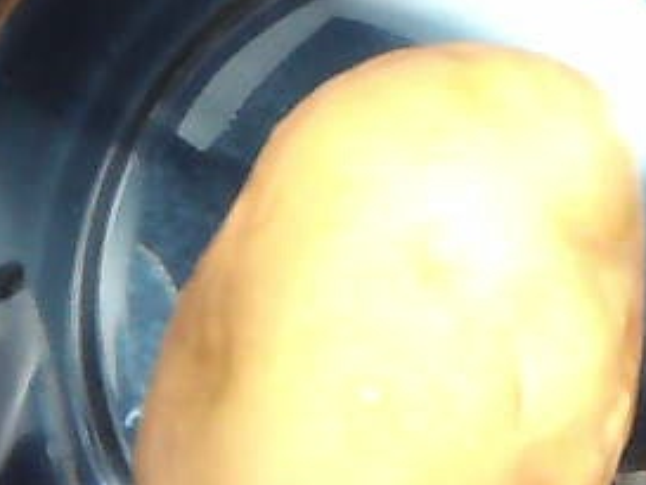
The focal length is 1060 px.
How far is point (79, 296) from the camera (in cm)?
18.5
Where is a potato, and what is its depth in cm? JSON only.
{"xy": [403, 339], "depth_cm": 11.1}
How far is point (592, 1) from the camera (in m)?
0.204
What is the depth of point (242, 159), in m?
0.196
